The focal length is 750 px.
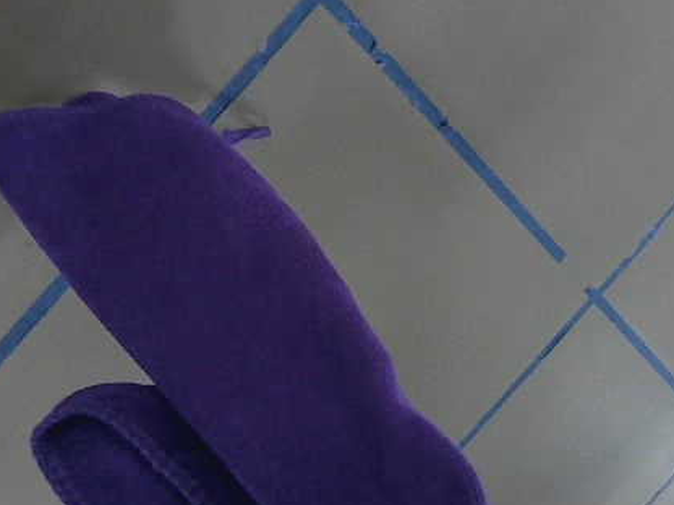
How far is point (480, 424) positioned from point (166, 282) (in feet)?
1.54

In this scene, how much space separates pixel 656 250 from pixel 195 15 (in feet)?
1.59

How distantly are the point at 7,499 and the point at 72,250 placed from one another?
26.0 centimetres

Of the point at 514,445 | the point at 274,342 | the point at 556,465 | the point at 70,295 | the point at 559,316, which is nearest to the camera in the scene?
the point at 274,342

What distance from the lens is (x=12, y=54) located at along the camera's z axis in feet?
1.19

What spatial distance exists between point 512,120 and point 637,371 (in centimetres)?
37.7

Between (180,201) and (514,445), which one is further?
(514,445)

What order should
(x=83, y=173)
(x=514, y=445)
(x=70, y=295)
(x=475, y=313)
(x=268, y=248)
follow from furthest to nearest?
(x=514, y=445) > (x=475, y=313) > (x=70, y=295) > (x=83, y=173) > (x=268, y=248)

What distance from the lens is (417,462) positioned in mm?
224

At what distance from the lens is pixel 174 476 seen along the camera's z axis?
0.826ft

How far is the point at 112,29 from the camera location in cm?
37.6

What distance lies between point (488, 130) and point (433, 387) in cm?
22.6

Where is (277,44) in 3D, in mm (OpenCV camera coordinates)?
(-32, -114, 417)

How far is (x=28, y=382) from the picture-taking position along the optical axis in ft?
1.47

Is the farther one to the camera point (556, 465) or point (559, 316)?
point (556, 465)

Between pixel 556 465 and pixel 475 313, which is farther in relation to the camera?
pixel 556 465

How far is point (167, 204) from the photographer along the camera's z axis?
0.29 metres

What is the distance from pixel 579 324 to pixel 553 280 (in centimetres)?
7.4

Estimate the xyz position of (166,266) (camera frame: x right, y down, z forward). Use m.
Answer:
(-0.061, 0.005, 0.278)

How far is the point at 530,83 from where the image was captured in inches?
20.19

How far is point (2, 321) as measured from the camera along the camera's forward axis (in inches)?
16.66

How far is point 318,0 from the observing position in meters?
0.42

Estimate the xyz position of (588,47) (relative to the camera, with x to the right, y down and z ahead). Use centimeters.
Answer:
(17.8, -14.6, 52.1)
